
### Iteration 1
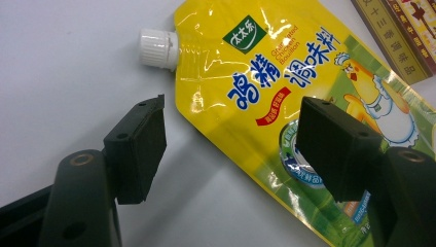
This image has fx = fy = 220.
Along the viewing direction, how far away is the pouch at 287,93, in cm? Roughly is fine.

The camera is 15 cm from the pouch at 287,93.

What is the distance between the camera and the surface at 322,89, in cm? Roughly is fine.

Approximately 15 cm.


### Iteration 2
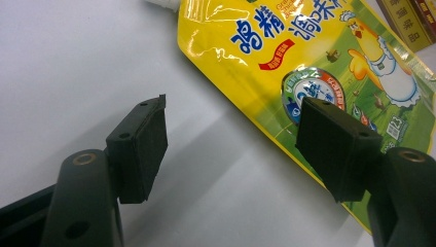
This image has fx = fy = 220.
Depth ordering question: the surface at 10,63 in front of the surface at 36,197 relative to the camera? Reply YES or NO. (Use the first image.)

NO

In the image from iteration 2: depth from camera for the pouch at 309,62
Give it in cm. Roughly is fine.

Close to 14 cm.

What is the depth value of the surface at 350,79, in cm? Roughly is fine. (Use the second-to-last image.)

Maybe 16 cm.

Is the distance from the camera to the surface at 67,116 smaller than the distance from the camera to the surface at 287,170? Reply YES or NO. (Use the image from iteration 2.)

YES

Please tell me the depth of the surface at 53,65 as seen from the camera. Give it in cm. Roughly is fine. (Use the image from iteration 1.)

Roughly 12 cm from the viewpoint.

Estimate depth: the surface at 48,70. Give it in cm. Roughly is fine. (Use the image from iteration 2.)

Roughly 11 cm from the viewpoint.

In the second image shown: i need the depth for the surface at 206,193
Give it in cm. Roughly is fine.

About 12 cm.

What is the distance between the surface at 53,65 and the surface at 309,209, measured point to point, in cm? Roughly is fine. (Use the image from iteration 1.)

Approximately 16 cm.

